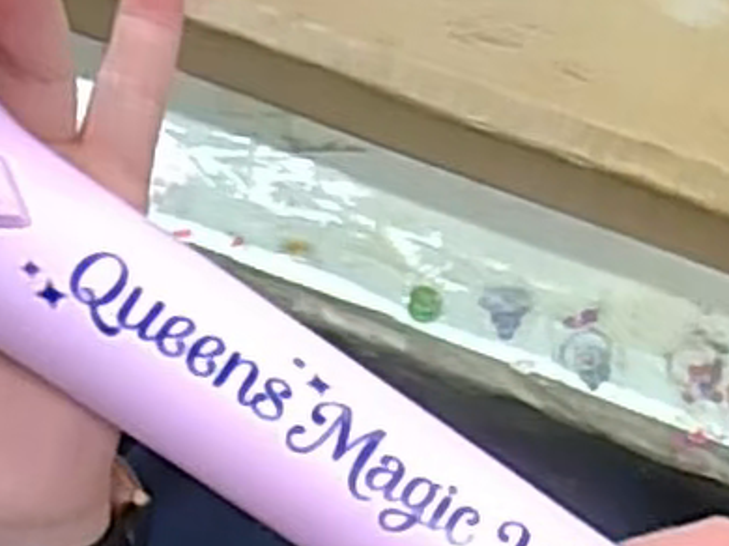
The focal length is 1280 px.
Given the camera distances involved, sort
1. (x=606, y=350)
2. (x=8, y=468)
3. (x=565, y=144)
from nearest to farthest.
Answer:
(x=8, y=468) < (x=565, y=144) < (x=606, y=350)

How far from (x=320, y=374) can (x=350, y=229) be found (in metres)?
0.143

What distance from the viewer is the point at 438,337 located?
0.375 metres

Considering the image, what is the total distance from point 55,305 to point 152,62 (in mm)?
69

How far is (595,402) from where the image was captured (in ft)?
1.196

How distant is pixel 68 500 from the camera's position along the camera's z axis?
27.0 cm

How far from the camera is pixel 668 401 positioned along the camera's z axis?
36.2 centimetres

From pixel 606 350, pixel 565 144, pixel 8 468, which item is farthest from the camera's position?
pixel 606 350

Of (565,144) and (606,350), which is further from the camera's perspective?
(606,350)

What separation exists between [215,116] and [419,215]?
6.8 centimetres

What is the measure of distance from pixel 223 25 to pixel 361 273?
0.085 m

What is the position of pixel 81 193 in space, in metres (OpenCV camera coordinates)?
(-0.053, -0.014, 0.242)

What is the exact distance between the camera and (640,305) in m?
0.367

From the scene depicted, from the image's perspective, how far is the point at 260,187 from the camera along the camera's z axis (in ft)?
1.263

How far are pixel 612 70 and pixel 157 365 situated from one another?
0.195 m

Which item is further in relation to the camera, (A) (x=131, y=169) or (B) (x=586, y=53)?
(B) (x=586, y=53)

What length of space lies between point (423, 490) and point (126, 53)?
4.43 inches

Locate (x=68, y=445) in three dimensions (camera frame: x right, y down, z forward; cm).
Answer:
(-6.1, 3.6, 26.6)

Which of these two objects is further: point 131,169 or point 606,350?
point 606,350

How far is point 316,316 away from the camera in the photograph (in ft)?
1.244

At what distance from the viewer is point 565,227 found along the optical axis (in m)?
0.376

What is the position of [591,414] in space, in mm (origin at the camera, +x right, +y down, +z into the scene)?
(65, 41, 364)

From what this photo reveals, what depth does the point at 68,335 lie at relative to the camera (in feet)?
0.769
